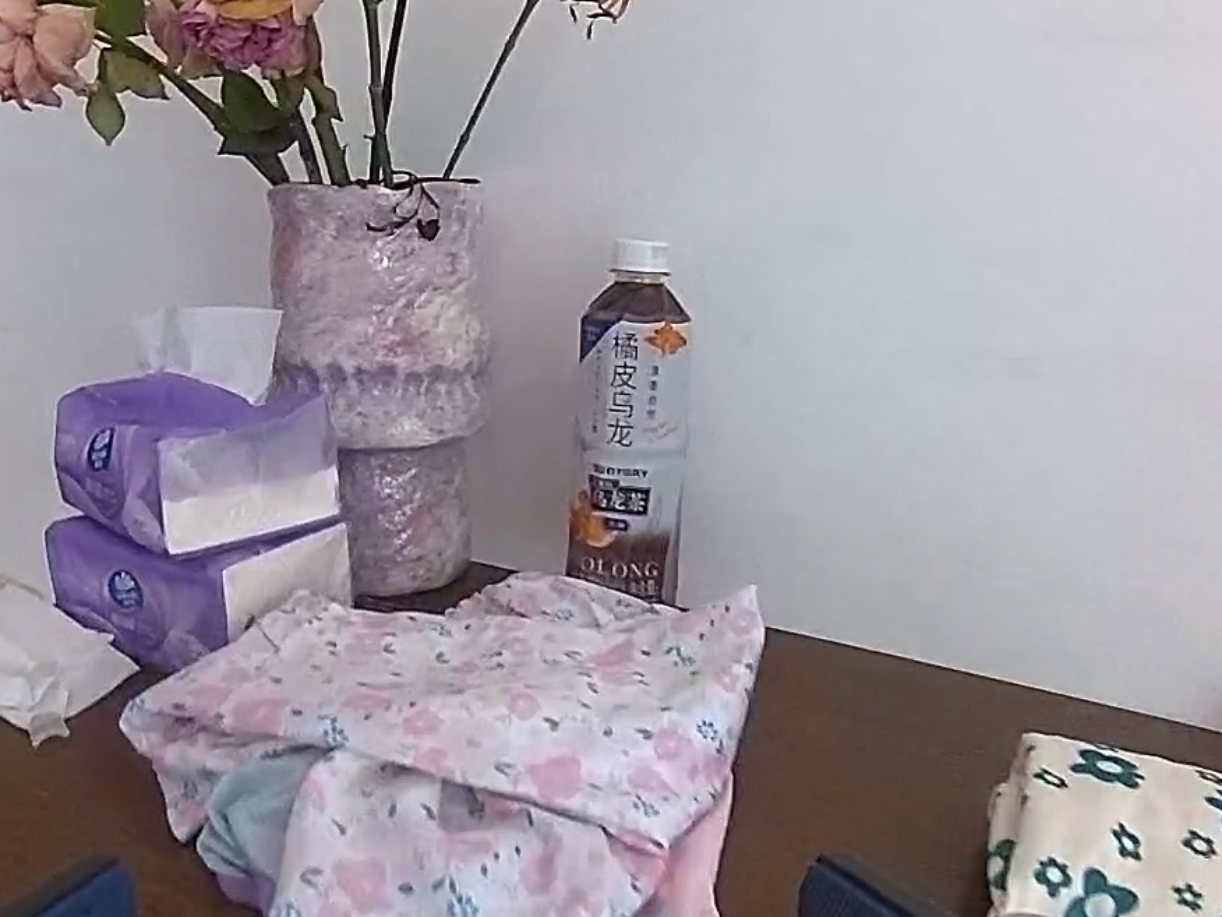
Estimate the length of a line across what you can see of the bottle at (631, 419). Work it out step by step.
Actual span ≈ 5.7 cm
Edges: (580, 417), (688, 423)
Span in pixels = √((688 - 580)² + (423 - 417)²) = 108 px
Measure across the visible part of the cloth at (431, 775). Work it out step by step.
Actual span ≈ 24.1 cm
Edges: (134, 745), (729, 807)
Span in pixels = √((729 - 134)² + (807 - 745)²) = 598 px
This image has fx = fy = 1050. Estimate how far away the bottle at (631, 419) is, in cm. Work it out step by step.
Depth = focal length · actual span / span in pixels = 1050 · 5.7 / 108 = 55.4 cm
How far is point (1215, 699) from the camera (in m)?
0.465
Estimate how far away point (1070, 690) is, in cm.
51.1
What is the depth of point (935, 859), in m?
0.382
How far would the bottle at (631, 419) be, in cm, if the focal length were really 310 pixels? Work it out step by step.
Depth = focal length · actual span / span in pixels = 310 · 5.7 / 108 = 16.4 cm
